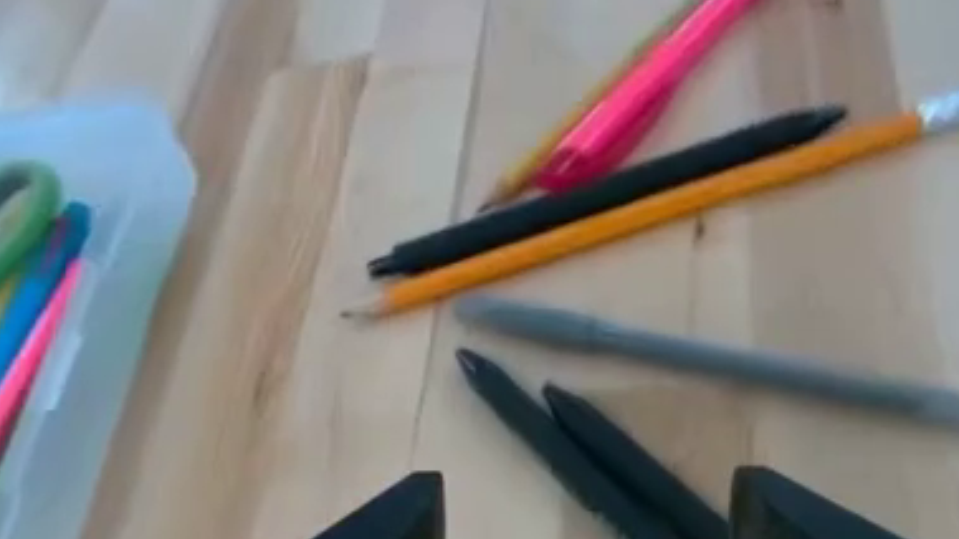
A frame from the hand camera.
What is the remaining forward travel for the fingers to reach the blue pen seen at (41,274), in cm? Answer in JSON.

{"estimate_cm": 17.2}

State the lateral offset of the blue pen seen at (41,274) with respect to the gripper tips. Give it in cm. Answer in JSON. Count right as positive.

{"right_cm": -17.1}

